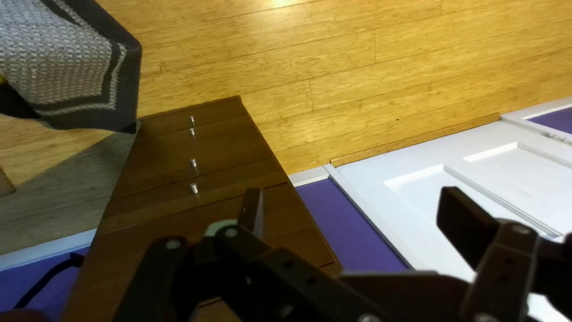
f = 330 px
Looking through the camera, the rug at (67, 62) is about 0.9 meters away.
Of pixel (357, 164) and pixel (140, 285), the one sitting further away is pixel (357, 164).
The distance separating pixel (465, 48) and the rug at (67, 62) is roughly 1.5 meters.
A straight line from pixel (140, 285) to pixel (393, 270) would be 1.0 meters long.
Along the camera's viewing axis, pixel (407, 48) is 1.4 meters out.
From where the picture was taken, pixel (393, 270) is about 0.9 meters away.
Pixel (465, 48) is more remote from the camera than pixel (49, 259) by 0.2 meters.
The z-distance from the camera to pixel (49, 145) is 1.2 meters.
